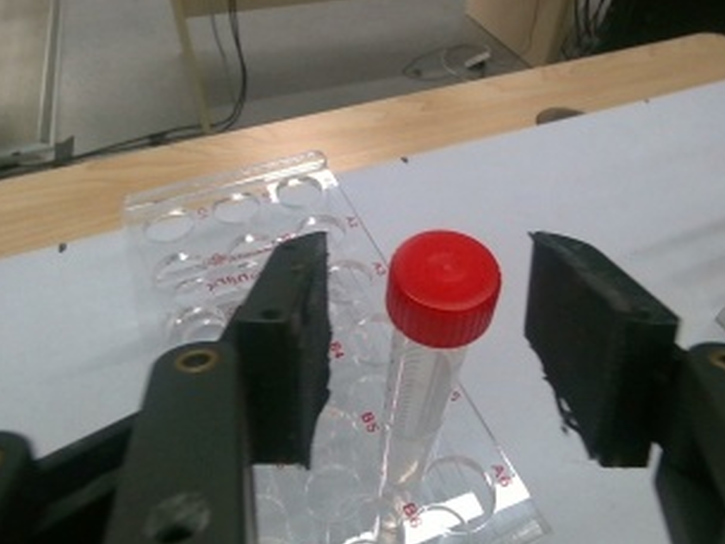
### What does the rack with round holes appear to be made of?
Clear plastic

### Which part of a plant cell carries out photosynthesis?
The chloroplast

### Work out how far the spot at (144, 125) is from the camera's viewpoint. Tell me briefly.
About 5.1 ft from the camera.

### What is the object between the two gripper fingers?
A clear tube with a red screw cap

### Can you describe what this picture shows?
A black two-fingered gripper is positioned around a capped clear tube standing in a transparent rack on a white-topped table.

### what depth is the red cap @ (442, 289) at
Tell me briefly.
Estimated at 0.3 ft.

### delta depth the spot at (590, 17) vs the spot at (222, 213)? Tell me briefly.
It's 4.7 ft deeper.

